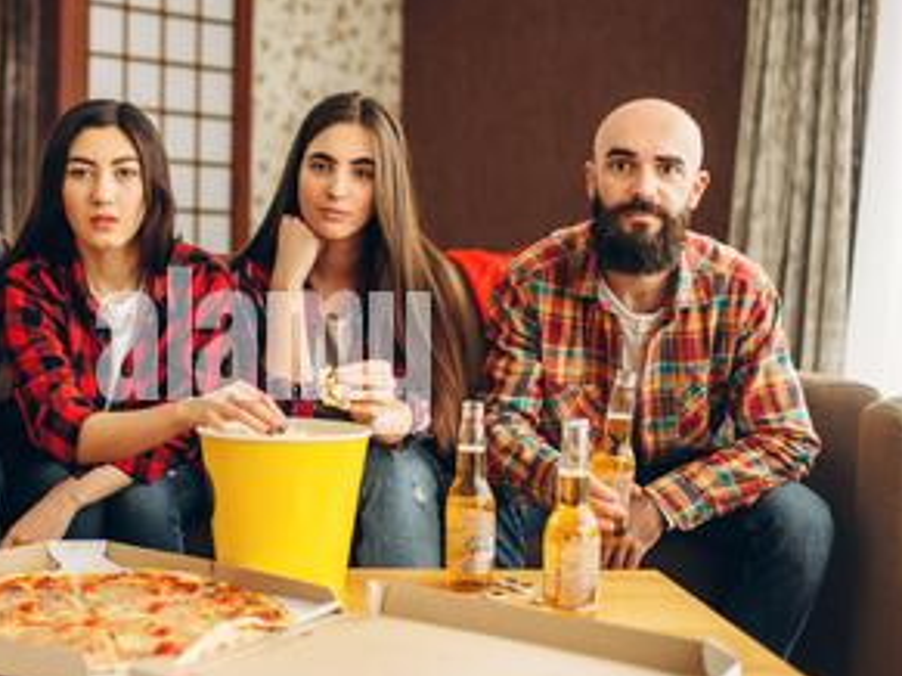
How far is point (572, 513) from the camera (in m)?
1.254
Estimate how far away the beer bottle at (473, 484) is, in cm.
135.1
